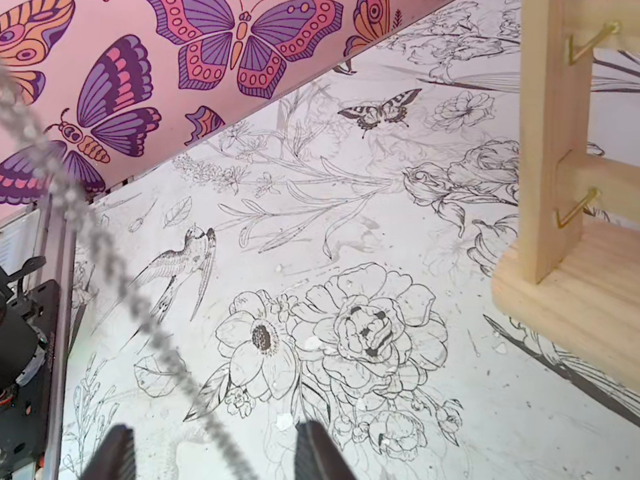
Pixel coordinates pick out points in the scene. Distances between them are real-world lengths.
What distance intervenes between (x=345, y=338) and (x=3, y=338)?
0.30 meters

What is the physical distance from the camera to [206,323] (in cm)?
39.4

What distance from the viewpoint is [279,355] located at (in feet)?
1.17

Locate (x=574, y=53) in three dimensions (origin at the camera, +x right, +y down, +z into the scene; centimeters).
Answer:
(10.8, -7.9, 22.6)

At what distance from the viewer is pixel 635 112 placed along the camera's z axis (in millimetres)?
426

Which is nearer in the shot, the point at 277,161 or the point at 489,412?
the point at 489,412

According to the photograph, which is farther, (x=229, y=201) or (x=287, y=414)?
(x=229, y=201)

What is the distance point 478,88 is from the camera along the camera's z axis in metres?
0.50

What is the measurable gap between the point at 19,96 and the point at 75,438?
1.449 feet

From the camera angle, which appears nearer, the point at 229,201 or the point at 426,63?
the point at 229,201

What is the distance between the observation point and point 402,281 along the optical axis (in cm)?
37.4

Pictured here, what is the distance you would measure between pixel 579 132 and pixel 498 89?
0.769 ft

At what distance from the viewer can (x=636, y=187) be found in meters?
0.26

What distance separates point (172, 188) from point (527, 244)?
39.5cm

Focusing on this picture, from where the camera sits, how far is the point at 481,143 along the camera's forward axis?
0.45 m

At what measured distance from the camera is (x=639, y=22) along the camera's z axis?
20.9cm

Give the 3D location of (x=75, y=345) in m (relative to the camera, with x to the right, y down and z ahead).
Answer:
(-0.243, 0.100, 0.416)

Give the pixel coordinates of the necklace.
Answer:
[27, 132]
